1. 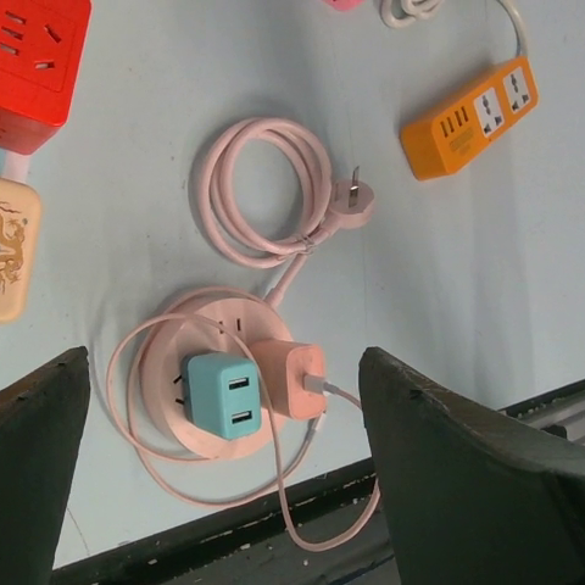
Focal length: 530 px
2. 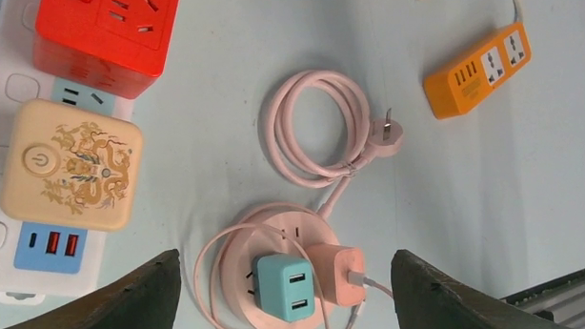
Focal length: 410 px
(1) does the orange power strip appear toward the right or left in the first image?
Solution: right
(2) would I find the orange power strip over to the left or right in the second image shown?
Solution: right
